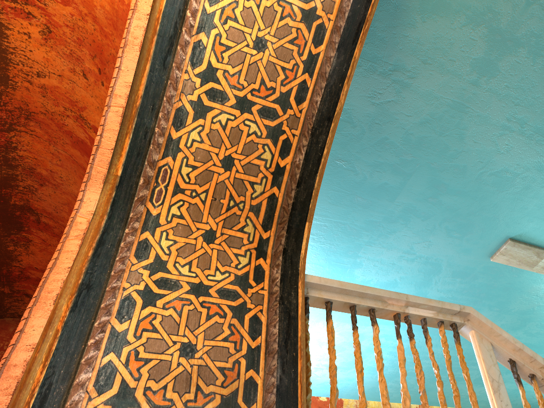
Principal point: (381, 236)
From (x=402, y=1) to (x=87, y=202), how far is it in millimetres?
2216

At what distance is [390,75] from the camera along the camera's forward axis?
3333 mm

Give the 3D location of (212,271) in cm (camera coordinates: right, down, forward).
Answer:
(-90, 19, 244)

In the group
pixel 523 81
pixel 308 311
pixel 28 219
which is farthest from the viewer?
pixel 28 219

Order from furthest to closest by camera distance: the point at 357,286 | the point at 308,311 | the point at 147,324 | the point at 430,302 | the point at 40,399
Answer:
the point at 430,302, the point at 357,286, the point at 308,311, the point at 147,324, the point at 40,399

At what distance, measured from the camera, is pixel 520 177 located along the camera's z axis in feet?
13.9

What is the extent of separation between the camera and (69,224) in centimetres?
224

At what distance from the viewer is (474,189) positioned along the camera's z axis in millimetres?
4284

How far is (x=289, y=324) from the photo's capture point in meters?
2.43

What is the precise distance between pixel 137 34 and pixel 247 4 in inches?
23.3

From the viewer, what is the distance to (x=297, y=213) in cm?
280

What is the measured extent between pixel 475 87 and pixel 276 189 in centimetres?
177

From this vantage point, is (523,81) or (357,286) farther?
(523,81)

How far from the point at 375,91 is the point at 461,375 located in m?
5.18

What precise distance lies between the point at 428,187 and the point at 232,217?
2.05m

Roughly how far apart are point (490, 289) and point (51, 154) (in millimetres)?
4839

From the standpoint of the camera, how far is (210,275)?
241 centimetres

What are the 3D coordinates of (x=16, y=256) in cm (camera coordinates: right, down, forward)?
(-415, 23, 515)

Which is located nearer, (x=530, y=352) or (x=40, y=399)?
(x=40, y=399)

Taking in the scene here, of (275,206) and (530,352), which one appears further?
(530,352)

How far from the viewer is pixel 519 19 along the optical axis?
125 inches

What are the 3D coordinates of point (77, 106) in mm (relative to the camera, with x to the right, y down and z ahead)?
(-2601, -1106, 3851)

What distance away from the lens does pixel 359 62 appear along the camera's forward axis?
3229 mm
